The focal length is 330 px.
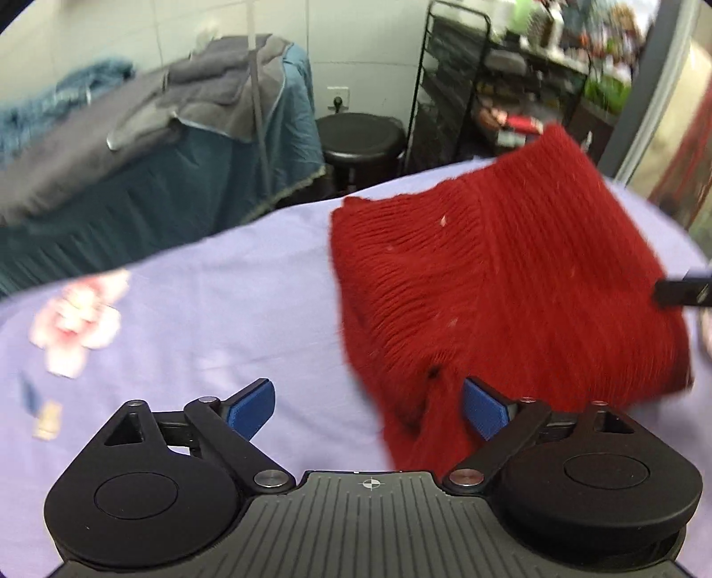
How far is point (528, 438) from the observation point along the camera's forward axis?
0.247 ft

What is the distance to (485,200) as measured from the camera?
237 mm

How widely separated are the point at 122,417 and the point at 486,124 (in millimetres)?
827

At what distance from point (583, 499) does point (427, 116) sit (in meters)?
1.17

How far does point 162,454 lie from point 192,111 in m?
0.62

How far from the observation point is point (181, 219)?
0.66 meters

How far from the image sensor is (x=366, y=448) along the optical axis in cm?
21.5

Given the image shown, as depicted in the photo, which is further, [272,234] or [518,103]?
[518,103]

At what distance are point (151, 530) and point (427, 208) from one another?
0.25 meters

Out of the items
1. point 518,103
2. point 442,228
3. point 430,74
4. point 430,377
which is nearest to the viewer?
point 430,377

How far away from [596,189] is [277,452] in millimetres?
310

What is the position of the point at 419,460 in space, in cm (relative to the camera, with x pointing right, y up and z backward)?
(2.2, -6.9, -13.3)

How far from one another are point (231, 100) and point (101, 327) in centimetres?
46.5

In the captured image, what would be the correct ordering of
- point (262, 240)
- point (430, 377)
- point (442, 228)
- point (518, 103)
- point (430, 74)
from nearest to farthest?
point (430, 377)
point (442, 228)
point (262, 240)
point (518, 103)
point (430, 74)

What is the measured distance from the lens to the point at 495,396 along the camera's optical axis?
0.11m

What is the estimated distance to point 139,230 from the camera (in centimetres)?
65.0

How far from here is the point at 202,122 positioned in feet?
1.60

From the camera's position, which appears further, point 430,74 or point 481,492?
point 430,74

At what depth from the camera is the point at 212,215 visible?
2.289 ft

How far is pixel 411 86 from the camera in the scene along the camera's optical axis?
1076mm

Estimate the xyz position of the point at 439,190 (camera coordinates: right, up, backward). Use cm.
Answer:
(5.7, 9.0, -25.6)

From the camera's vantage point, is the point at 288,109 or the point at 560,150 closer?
the point at 560,150

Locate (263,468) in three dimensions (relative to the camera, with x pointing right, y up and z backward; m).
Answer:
(-0.024, -0.037, -0.065)
